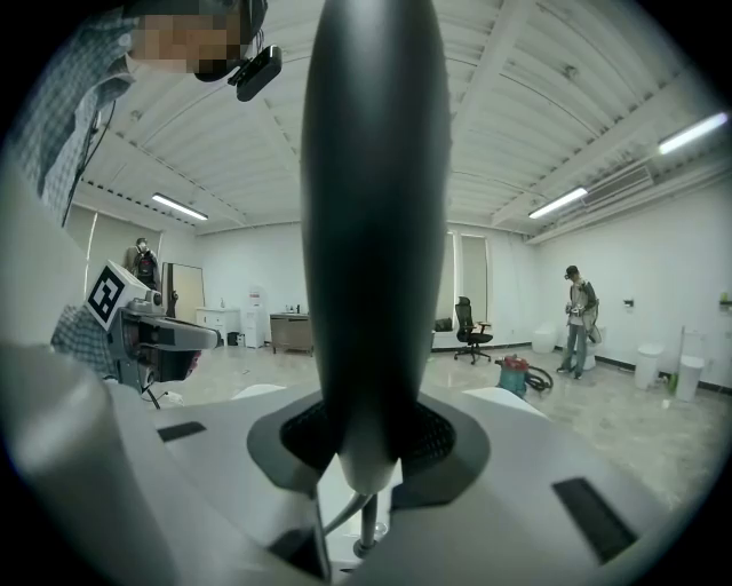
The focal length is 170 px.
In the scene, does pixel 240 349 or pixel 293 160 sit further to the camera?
pixel 240 349

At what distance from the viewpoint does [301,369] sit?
2561 mm

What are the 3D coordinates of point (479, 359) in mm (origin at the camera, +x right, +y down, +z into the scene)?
(2165, 1332, 2894)

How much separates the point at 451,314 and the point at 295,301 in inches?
140.44

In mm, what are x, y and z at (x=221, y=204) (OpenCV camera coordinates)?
(-3094, -1836, 2746)

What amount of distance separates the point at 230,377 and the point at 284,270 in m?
2.481

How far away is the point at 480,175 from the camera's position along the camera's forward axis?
7.098 feet

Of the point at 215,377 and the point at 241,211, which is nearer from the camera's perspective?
the point at 215,377

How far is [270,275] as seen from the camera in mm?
3716

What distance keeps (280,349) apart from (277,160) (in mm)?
3537

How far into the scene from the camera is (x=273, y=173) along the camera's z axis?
7.391 feet

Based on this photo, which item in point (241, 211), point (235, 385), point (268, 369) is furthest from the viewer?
point (241, 211)

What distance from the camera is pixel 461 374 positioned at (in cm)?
238.4

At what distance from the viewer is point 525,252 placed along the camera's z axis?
11.426 ft

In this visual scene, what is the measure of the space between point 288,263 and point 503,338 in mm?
5355

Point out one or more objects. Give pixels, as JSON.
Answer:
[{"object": "thin hose", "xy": [341, 517]}, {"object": "handle", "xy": [372, 229]}]

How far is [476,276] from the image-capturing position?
3736 mm

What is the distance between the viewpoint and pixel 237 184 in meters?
2.349
